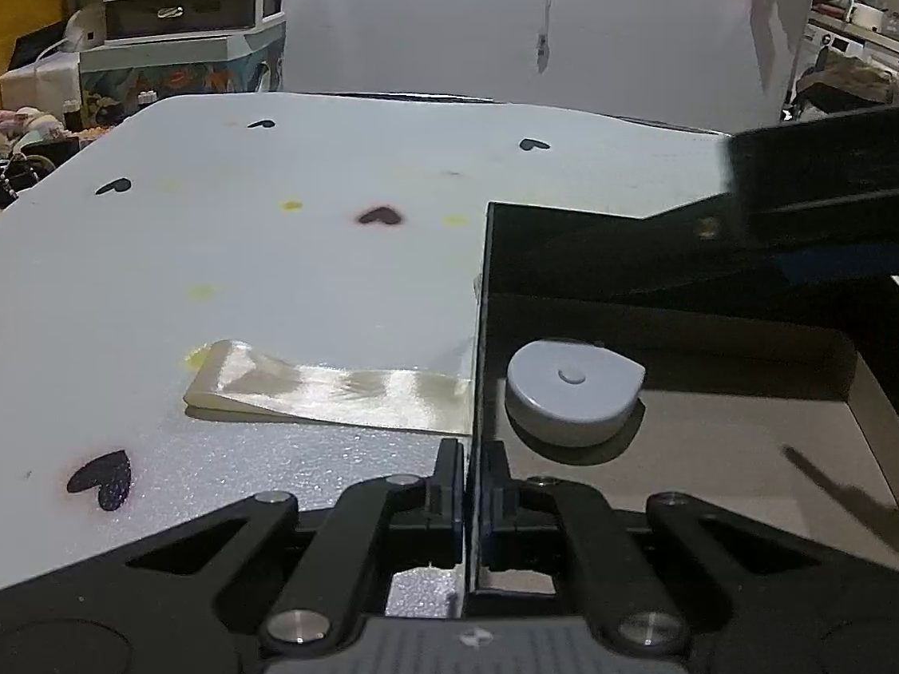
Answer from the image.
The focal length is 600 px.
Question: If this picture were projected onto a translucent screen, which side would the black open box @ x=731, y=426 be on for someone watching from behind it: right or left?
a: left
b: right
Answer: a

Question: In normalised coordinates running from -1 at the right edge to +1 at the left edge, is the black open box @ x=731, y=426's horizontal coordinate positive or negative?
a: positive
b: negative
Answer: b

